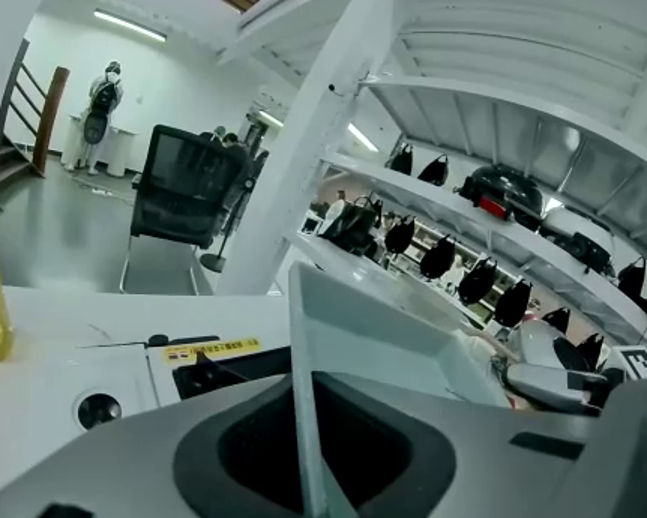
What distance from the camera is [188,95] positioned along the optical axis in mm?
2895

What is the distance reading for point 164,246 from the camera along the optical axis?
5.860 feet

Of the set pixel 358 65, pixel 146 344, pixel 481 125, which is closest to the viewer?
pixel 146 344

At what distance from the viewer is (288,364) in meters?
0.173

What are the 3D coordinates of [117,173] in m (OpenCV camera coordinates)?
(-3.191, -1.402, 2.640)

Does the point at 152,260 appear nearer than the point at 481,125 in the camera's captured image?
No

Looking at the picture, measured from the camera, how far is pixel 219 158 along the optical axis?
101.7cm

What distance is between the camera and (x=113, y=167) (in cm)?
254.6

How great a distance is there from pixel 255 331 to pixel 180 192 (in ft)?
3.505

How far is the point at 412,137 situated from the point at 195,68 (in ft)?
12.294

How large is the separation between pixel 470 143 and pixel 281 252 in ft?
3.844

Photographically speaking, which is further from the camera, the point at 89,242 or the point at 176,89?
the point at 176,89

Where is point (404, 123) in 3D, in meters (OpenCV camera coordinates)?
(0.496, -0.809, 1.235)

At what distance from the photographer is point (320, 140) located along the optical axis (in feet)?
3.383

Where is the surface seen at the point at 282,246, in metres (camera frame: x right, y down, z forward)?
(-0.216, -0.066, 1.199)

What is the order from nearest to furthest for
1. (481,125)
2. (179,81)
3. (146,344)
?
(146,344) < (481,125) < (179,81)

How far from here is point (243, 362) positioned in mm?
151

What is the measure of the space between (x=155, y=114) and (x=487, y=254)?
4531 mm

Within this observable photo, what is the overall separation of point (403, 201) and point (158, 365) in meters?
1.368

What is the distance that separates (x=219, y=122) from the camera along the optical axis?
3412 millimetres

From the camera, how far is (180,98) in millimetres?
2850

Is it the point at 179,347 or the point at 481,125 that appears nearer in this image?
the point at 179,347

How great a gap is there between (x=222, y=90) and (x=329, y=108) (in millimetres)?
3535
